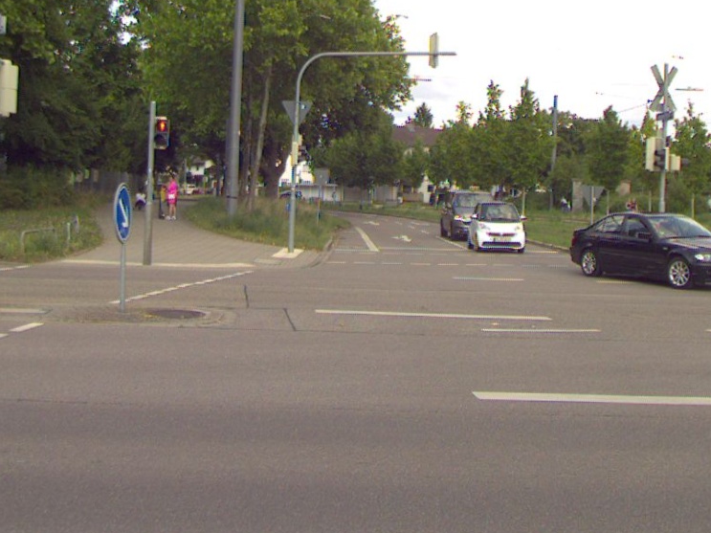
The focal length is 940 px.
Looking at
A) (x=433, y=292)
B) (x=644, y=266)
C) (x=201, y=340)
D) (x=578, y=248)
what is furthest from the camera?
(x=578, y=248)

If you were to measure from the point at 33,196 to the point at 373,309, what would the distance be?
24.2 metres

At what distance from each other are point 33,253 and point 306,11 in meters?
20.4

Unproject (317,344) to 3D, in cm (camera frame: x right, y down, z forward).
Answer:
(-37, 69, 876)

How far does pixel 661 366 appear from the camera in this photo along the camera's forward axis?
331 inches

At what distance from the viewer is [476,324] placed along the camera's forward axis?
10.4 m

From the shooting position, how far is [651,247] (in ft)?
61.6

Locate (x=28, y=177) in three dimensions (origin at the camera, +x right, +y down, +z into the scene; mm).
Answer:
(-11586, -3006, 32485)

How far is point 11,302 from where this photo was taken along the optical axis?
10.6 m

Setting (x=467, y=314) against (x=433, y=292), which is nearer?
(x=467, y=314)

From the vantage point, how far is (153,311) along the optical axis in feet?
34.6

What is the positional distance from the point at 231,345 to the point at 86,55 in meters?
36.9

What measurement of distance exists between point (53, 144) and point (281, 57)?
985 centimetres

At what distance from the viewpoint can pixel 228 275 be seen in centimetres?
1579

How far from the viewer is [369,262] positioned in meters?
20.5

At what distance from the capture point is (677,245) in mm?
18175

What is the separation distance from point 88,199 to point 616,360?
106 feet

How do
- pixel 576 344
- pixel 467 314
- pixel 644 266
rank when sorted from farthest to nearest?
pixel 644 266 > pixel 467 314 > pixel 576 344

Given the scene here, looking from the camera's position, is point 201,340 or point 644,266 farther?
point 644,266

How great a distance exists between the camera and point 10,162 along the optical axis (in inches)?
1362

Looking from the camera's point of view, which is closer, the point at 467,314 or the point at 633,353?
the point at 633,353

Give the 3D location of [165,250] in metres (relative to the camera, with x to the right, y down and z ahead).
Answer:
(-4.28, -0.34, 20.86)

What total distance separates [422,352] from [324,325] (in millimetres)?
1720
